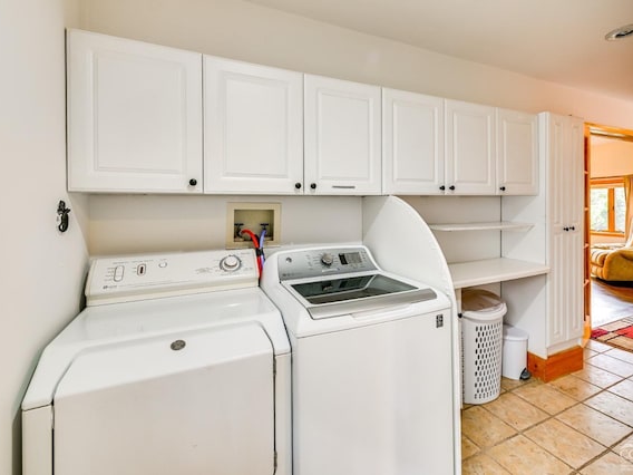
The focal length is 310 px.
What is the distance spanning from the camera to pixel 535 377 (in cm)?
249

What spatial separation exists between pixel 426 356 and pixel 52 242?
1491mm

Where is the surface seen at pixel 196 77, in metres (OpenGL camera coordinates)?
(-0.53, 0.70, -1.35)

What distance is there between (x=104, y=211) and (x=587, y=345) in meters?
4.16

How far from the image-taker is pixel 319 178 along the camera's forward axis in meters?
1.63

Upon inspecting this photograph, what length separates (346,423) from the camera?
3.82 ft

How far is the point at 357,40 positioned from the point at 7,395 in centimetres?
240

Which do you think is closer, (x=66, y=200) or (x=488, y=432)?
(x=66, y=200)

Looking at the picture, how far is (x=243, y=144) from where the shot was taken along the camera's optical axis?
4.77 feet

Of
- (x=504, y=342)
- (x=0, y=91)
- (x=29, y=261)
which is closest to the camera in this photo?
(x=0, y=91)

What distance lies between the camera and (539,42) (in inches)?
88.0

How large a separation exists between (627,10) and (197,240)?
2.79m

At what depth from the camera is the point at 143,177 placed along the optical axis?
1.28 m

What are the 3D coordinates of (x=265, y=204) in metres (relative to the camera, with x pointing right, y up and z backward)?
(-0.30, 0.19, -1.82)

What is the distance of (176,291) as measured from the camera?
143 centimetres

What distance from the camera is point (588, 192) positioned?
312 centimetres

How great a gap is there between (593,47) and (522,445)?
271cm

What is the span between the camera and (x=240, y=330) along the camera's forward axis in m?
1.12

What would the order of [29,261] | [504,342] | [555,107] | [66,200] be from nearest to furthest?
[29,261] < [66,200] < [504,342] < [555,107]

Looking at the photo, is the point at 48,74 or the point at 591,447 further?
the point at 591,447

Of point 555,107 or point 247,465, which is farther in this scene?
point 555,107

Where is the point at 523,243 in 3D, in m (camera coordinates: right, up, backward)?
(1.67, -0.05, -2.59)

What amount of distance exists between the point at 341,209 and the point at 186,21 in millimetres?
1343
